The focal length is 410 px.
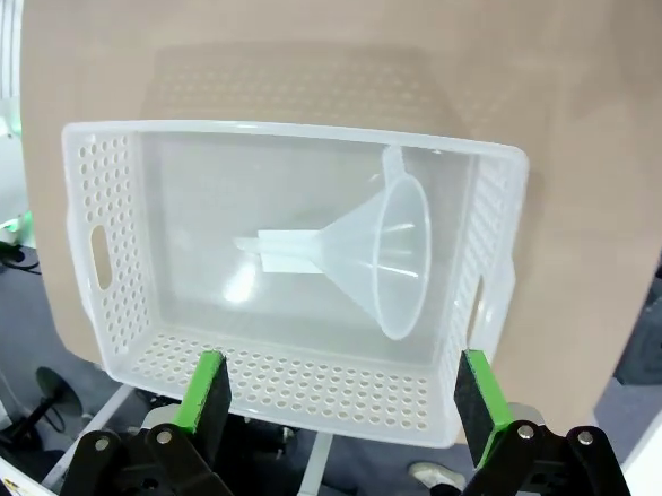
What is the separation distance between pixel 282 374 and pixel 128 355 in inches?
5.44

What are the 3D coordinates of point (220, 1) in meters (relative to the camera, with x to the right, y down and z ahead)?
(-0.079, -0.178, 0.251)

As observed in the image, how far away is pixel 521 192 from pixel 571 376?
22.2cm

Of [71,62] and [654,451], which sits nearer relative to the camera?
[71,62]

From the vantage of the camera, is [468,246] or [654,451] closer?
[468,246]

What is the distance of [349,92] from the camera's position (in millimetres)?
263

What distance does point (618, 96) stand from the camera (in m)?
0.227

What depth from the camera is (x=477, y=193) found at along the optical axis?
267mm

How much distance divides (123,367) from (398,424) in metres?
0.230

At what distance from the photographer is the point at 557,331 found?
11.86 inches

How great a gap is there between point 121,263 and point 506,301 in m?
0.287

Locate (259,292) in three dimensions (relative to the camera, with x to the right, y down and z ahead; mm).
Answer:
(-59, 36, 332)

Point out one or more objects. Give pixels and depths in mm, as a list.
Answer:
- funnel (384, 253): 302 mm

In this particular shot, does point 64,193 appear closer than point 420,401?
No

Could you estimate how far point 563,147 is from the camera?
0.819 feet

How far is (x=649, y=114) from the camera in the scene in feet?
0.740

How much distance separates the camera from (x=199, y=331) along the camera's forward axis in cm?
36.0

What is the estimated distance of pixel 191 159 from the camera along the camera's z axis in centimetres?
30.0
